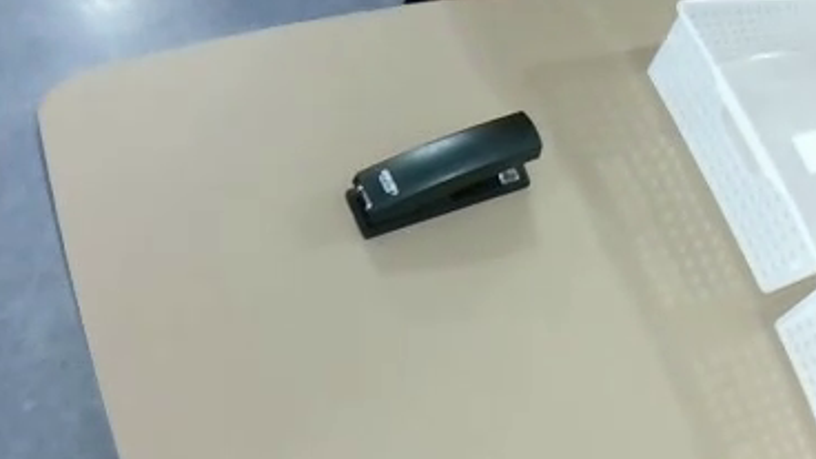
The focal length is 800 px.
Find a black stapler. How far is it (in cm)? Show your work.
Pixel: (468, 167)
Endpoints: (352, 206), (539, 143)
Apparent size = √((539 - 352)² + (206 - 143)²) = 197 px
True size ≈ 11.8 cm
Distance from the camera = focal length × true size / apparent size = 800 × 11.8 / 197 = 47.9 cm
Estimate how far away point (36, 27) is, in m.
1.504
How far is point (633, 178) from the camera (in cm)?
54.5
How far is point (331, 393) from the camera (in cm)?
44.7
